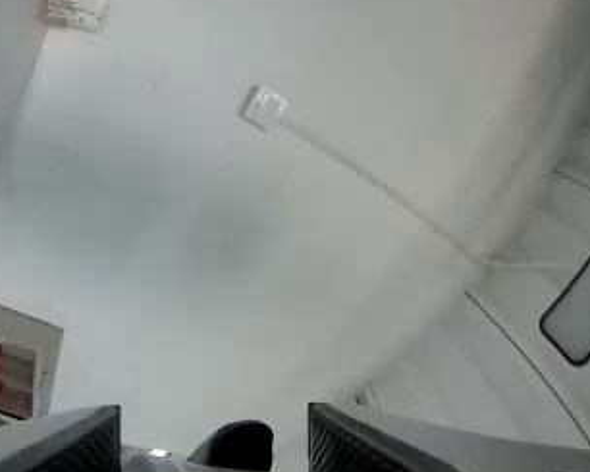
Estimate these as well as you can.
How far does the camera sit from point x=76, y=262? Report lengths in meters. 0.402
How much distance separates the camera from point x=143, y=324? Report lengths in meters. 0.482
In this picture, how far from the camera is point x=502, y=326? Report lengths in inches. 25.4
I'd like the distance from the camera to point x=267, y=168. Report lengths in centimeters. 44.3
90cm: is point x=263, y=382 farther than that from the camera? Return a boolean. false
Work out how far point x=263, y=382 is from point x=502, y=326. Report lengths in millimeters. 596
